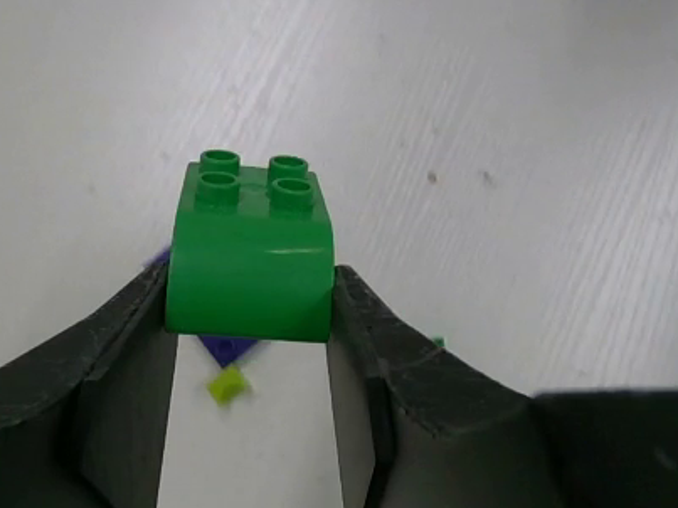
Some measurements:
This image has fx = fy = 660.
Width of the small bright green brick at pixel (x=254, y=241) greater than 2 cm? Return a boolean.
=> True
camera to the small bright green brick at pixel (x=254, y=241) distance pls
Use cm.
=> 12.8 cm.
